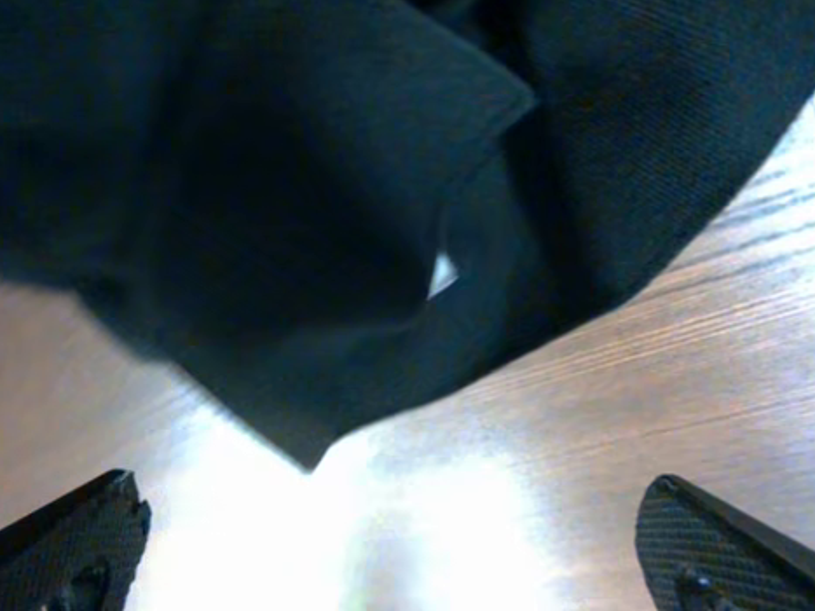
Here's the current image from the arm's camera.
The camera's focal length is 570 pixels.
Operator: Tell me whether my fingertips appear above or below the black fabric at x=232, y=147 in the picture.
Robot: Below.
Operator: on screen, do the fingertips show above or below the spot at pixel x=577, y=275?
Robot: Below.
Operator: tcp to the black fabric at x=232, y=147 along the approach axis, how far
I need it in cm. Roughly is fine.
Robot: 10 centimeters.
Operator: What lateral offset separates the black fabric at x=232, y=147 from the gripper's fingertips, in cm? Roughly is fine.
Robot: 5 centimeters to the left.
